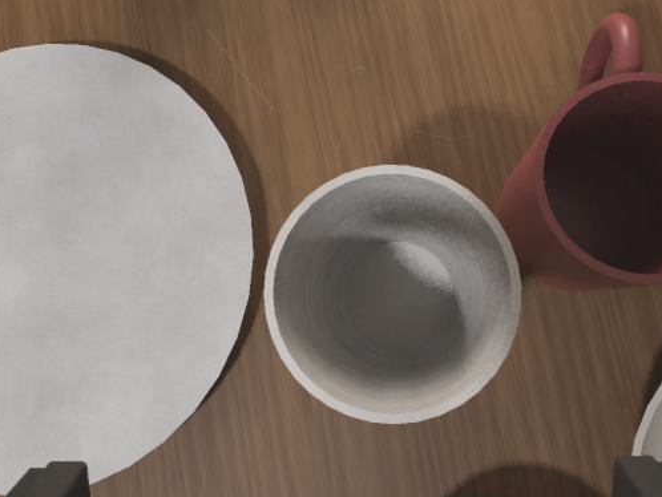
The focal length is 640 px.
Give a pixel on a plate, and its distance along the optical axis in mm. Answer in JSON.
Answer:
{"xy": [48, 266], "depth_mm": 320}

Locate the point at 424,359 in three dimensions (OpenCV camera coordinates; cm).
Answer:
(3.9, 4.6, 26.5)

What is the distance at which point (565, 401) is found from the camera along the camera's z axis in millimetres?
286

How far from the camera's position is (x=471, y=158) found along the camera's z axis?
30.2cm

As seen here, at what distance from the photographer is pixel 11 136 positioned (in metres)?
0.33

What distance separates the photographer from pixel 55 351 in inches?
12.42

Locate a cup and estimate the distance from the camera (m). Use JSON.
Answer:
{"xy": [392, 294], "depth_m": 0.297}

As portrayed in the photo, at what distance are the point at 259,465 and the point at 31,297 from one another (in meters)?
0.14

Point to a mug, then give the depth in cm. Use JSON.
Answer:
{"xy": [630, 177], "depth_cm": 28.7}

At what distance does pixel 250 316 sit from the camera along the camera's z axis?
1.012 ft

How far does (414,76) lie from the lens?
1.014 feet

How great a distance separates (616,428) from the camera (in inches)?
11.13

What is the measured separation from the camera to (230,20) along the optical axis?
324 mm

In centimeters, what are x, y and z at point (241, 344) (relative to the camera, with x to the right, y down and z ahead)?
(-4.3, 4.6, 30.8)
